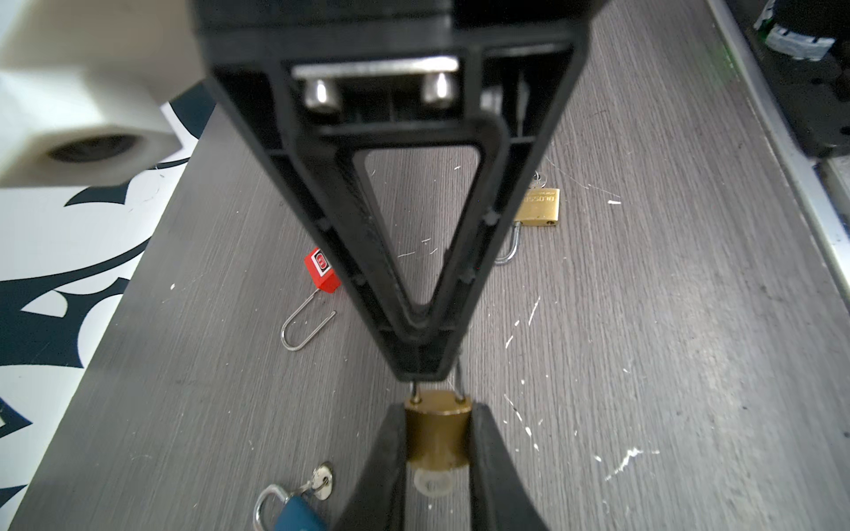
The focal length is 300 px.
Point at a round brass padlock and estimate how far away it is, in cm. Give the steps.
Position in the image: (438, 415)
Opposite edges: (406, 430), (467, 430)
Apparent size = 467 - 406 = 61 px
Real size ≈ 1.7 cm
Distance = focal length × real size / apparent size = 300 × 1.7 / 61 = 8.4 cm
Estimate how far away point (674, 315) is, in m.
0.18
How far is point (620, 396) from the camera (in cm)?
17.8
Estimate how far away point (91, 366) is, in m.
0.38
